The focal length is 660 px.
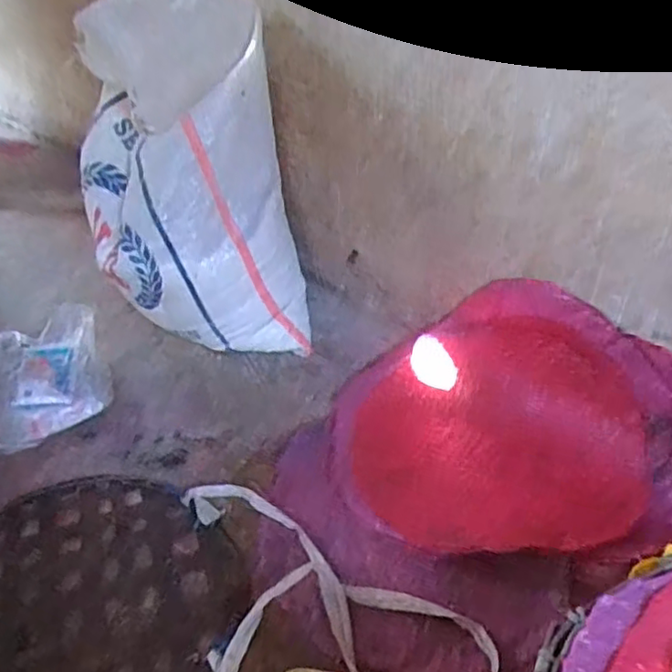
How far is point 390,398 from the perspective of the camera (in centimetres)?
86.6

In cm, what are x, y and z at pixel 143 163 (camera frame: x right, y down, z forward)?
(-24.6, -22.0, 85.1)

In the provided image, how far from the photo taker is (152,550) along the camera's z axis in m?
0.740

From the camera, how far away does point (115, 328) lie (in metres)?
1.032

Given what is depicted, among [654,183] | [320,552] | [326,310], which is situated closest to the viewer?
[654,183]

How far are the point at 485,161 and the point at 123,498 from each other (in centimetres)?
58.2

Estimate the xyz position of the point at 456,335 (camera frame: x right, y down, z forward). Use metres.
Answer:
(0.161, 0.000, 0.891)

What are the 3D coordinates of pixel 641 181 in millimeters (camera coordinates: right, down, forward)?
(297, -150, 654)

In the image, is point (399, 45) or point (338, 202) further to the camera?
point (338, 202)

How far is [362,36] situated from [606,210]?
1.116 ft

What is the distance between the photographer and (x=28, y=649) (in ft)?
2.140

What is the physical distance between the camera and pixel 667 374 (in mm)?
733

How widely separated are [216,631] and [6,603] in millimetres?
232

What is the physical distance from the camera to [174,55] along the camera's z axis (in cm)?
83.0

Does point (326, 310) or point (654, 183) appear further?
point (326, 310)

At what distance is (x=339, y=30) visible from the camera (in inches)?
31.43

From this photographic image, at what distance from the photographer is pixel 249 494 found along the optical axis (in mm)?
760

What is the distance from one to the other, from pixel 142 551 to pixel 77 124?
39.00 inches

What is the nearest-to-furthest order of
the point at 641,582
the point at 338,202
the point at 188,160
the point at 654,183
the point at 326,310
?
the point at 641,582
the point at 654,183
the point at 188,160
the point at 338,202
the point at 326,310

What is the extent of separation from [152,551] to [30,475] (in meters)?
0.203

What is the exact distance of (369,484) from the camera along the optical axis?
0.766 metres

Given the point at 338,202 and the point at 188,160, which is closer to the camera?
the point at 188,160

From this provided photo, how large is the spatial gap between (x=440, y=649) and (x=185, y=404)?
1.572 feet
